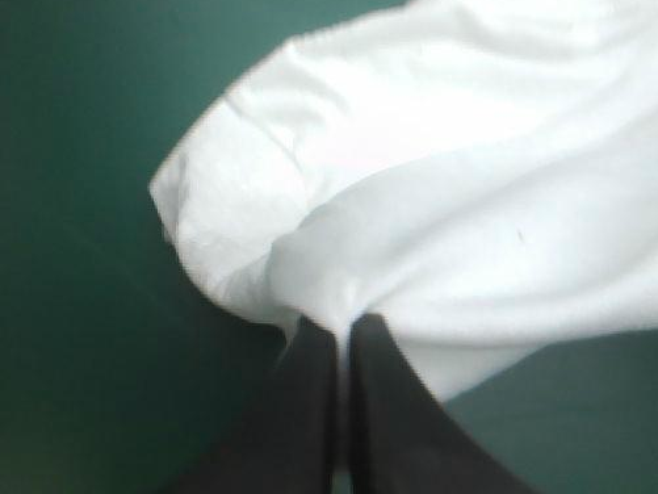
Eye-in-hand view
- depth at the point at (63,213): 0.311 m
- the teal-green cover at (45,170) distance from lens: 0.315 m
- more remote of the point at (53,246) and the point at (452,493): The point at (53,246)
- nearer item, the point at (409,435) vs the point at (62,11): The point at (409,435)
- range to the point at (443,447): 0.077 m
- the point at (290,180) z distance from camera: 0.291 m
